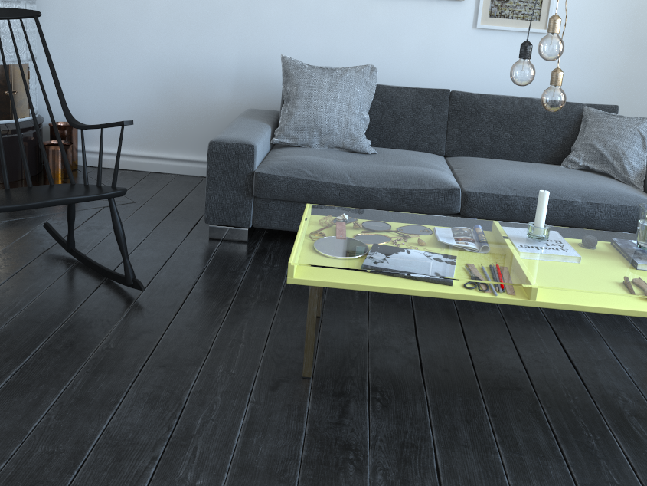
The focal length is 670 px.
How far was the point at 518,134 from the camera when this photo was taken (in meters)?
3.66

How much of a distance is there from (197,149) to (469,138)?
1707mm

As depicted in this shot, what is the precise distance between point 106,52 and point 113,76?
150 mm

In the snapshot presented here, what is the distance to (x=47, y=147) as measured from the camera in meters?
3.92

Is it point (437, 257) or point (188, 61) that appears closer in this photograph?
point (188, 61)

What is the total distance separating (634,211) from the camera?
3009 mm

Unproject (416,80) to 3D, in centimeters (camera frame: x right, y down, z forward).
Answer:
(57, -99, 402)

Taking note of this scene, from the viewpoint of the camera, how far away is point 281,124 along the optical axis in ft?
11.5

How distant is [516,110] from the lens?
3.66 m

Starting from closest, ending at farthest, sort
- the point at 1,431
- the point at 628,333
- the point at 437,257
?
the point at 1,431
the point at 628,333
the point at 437,257

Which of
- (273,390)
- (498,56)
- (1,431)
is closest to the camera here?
(1,431)

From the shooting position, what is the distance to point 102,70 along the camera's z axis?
4.12 meters

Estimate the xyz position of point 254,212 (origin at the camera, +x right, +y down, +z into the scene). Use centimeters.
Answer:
(-32, -14, 316)

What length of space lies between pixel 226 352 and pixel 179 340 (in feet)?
0.56

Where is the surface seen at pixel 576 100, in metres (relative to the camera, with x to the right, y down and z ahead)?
(1.54, -0.86, 4.00)

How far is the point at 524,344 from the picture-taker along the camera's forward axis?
2.46 metres

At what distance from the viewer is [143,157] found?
4.28 meters

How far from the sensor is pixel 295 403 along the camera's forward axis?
6.59ft

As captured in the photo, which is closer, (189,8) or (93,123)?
(189,8)

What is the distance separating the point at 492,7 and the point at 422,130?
0.91 m

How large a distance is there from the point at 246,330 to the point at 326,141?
137 centimetres

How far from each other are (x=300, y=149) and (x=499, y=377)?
1653 millimetres

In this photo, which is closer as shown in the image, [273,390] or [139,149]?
[273,390]
